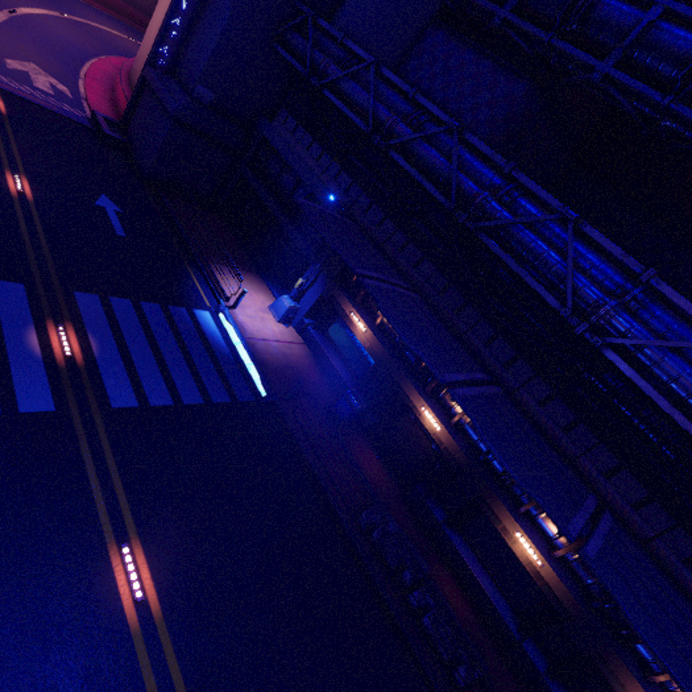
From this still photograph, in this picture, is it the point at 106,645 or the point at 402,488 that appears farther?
the point at 402,488

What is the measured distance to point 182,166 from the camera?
71.8 feet

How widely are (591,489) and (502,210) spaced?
8638 millimetres

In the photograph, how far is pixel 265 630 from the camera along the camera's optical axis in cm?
942

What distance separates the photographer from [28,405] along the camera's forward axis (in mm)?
9422

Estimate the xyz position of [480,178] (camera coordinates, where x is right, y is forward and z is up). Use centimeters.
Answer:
(456, 1473, 573)

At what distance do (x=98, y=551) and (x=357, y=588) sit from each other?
704 cm

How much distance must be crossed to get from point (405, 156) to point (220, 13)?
10.6 meters

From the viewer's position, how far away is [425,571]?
12716 mm

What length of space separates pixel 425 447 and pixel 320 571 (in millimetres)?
6616

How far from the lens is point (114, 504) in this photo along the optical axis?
9.15 meters

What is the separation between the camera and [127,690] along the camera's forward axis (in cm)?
712

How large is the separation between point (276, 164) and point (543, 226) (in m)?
14.2

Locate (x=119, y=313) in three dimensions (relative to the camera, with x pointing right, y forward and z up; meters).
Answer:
(-7.45, 13.46, 1.08)

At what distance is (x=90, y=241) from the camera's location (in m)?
15.1

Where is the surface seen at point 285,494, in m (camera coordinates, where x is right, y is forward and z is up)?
(-1.86, 12.64, -4.50)

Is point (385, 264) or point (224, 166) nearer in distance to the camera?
point (385, 264)

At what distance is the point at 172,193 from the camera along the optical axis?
22.0 metres

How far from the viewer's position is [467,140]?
15199mm

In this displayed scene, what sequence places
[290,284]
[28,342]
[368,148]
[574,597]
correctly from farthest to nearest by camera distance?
[290,284]
[368,148]
[574,597]
[28,342]

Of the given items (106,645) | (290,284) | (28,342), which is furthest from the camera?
(290,284)

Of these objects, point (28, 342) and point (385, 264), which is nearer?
point (28, 342)

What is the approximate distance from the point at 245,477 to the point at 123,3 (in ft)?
189
